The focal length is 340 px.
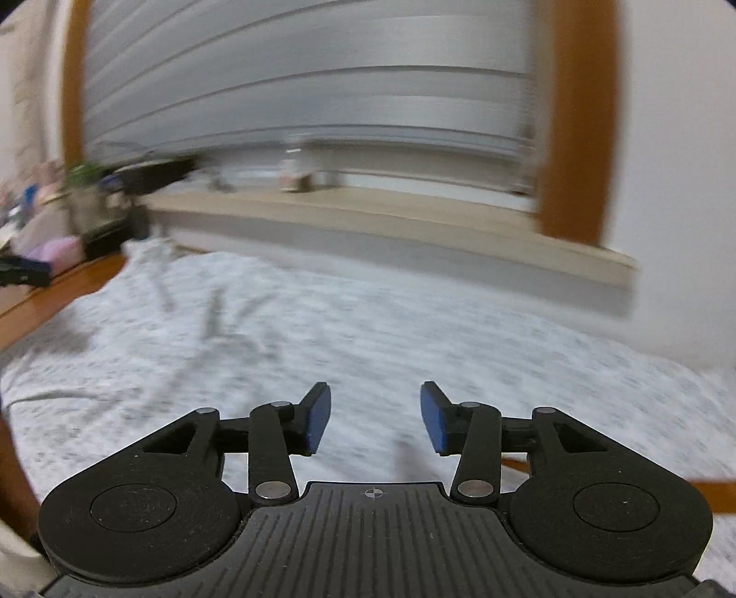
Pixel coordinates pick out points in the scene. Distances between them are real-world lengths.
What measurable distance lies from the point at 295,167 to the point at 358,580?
0.49 meters

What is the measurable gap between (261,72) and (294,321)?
1.406ft

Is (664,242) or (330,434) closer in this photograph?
(330,434)

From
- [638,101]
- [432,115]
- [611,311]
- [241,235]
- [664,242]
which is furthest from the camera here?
[241,235]

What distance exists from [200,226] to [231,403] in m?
0.44

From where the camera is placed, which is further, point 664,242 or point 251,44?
point 251,44

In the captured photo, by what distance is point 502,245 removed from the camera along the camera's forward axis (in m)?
0.32

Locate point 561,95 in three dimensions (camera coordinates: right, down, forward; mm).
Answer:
(176, -202, 252)

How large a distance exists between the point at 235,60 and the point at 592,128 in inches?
22.37

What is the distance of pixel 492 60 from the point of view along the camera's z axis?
0.33 meters

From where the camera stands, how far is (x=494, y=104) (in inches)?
13.85

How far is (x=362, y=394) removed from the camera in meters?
0.27

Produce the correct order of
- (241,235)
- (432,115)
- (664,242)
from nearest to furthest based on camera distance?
(664,242), (432,115), (241,235)

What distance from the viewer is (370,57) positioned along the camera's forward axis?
384mm

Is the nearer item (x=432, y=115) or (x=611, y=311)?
(x=611, y=311)

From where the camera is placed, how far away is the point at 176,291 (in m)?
0.40

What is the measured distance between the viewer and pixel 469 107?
0.37 m

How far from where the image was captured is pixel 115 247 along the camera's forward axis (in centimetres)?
58.4

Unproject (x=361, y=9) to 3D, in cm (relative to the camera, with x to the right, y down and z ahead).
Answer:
(-2.2, -41.7, 35.2)

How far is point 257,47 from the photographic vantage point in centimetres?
43.7

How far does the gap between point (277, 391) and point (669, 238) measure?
0.41m

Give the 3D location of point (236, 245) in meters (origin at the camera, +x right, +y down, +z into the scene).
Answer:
(-0.234, -0.102, 0.538)

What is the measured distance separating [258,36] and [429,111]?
339mm
